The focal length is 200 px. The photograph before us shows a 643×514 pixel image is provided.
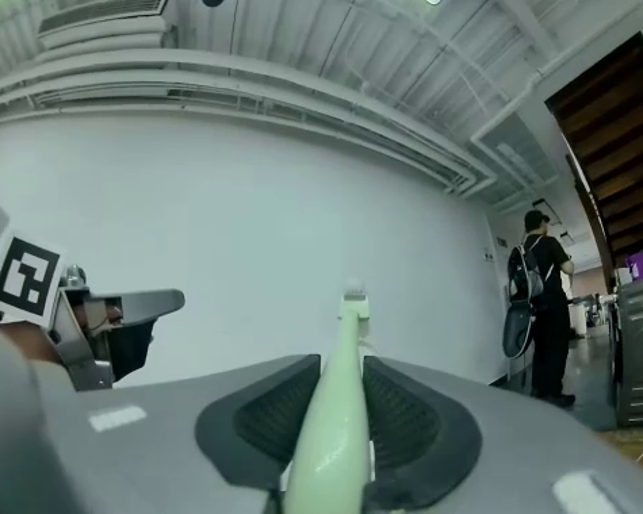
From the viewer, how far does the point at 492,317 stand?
1706mm

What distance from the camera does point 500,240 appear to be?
225.5 cm

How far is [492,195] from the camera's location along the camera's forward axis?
228.6cm

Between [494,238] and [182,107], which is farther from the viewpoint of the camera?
[494,238]

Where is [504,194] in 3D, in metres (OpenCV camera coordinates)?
(2.597, -0.917, 2.191)

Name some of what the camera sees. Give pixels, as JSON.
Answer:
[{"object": "handle", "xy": [329, 442]}, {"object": "person", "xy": [540, 302]}]

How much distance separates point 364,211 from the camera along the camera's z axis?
4.944 feet

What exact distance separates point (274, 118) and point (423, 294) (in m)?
1.748

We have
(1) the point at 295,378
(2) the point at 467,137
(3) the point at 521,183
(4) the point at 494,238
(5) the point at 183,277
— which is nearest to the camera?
(1) the point at 295,378

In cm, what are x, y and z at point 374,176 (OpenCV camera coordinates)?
(45.4, -71.0, 167.6)

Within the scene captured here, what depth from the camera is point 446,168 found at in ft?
6.151

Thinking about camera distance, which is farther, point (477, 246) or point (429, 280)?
point (477, 246)

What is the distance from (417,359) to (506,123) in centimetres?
235.9

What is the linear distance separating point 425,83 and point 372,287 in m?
1.680

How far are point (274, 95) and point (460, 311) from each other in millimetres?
2275

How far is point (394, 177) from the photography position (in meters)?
1.770

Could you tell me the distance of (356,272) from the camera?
4.315 ft

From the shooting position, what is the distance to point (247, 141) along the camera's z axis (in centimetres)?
135.7
